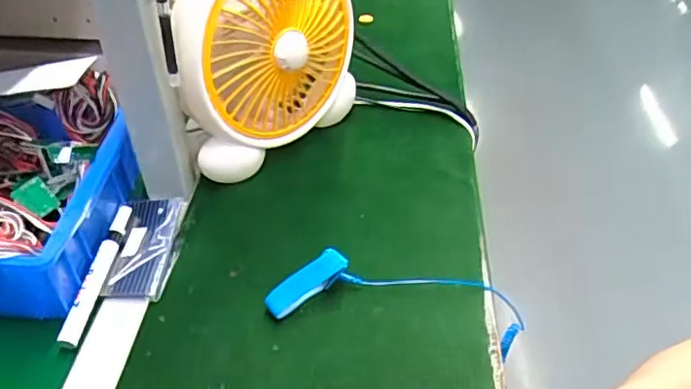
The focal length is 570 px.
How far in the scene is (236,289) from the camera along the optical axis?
0.51m

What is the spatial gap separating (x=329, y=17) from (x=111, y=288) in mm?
341

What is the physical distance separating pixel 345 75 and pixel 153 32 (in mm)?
269

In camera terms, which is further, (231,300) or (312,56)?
(312,56)

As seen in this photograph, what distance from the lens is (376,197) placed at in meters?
0.60

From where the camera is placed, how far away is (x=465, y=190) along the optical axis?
0.60 m

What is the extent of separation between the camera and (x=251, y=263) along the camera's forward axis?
527 mm

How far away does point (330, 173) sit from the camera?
62.2 centimetres

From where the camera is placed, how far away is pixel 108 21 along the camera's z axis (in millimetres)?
458

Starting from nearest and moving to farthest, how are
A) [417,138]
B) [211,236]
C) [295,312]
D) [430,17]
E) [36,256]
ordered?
[36,256]
[295,312]
[211,236]
[417,138]
[430,17]

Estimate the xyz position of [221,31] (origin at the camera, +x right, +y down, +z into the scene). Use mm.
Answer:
(-111, -146, 511)

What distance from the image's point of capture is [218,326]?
0.48 m

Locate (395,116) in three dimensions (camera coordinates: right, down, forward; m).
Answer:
(0.062, -0.097, 0.706)

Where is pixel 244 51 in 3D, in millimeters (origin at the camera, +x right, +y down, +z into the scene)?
(-94, -135, 536)

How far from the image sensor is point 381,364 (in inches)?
18.04

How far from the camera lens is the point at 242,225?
56.1 centimetres

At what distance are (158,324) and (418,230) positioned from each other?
257mm

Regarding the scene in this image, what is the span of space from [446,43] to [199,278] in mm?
549

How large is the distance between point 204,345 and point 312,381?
9.5cm

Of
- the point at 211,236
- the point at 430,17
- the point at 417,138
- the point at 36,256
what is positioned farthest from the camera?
the point at 430,17

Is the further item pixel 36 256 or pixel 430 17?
pixel 430 17

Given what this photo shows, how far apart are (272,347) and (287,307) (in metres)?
0.03

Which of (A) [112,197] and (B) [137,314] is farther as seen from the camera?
(A) [112,197]
